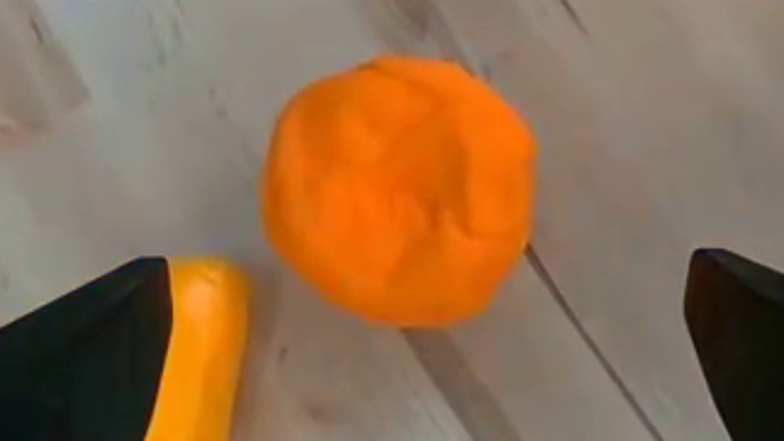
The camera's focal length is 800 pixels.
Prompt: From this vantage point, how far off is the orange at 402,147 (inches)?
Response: 7.6 inches

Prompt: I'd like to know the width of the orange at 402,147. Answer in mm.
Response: 67 millimetres

